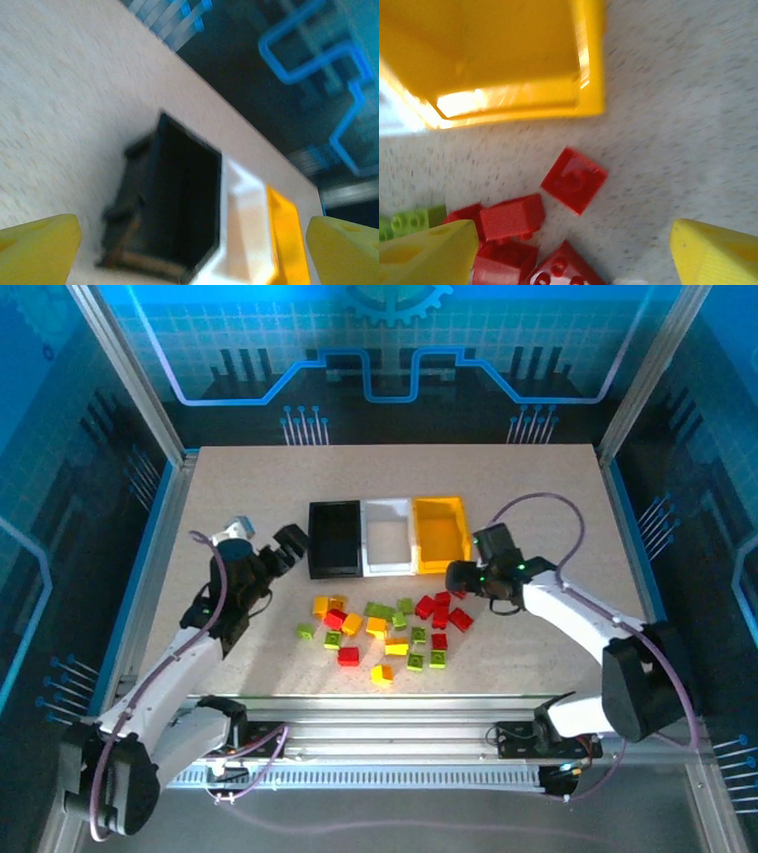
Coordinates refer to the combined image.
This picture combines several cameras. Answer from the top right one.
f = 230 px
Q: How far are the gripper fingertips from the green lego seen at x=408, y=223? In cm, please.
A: 14.5
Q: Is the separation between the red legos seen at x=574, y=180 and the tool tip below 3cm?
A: no
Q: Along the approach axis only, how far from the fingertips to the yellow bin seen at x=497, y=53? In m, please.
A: 0.123
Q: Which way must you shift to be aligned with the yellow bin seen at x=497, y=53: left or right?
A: left
